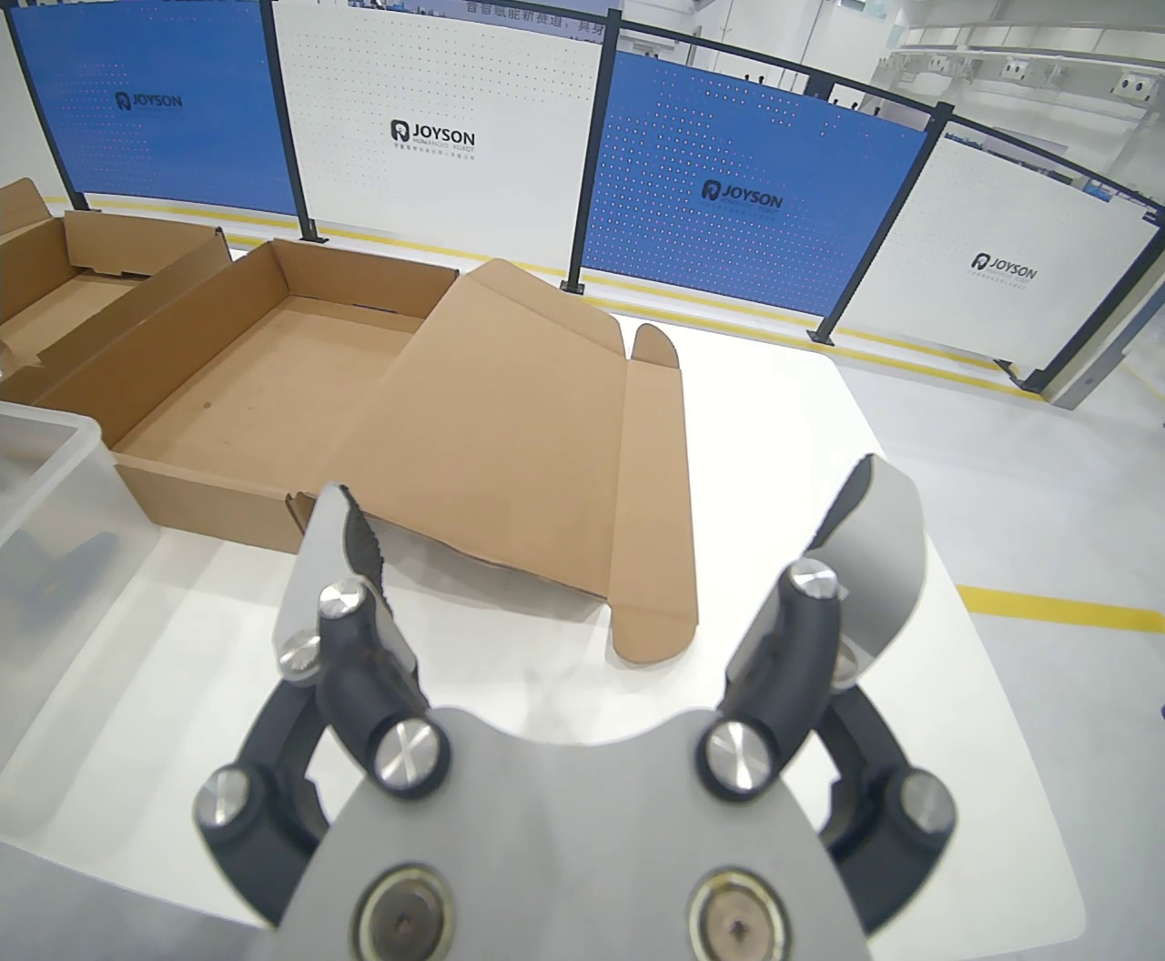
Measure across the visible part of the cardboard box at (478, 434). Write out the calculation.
Physical size ≈ 48.6 cm
Edges: (127, 333), (689, 496)
Apparent size = √((689 − 127)² + (496 − 333)²) = 585 px
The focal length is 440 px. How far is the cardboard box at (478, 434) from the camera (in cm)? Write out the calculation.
Distance from the camera = focal length × physical size / apparent size = 440 × 48.6 / 585 = 36.6 cm
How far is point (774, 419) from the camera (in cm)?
48.5
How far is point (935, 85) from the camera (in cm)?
222.7
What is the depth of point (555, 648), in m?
0.278
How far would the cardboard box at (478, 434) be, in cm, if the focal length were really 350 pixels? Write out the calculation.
Distance from the camera = focal length × physical size / apparent size = 350 × 48.6 / 585 = 29.1 cm
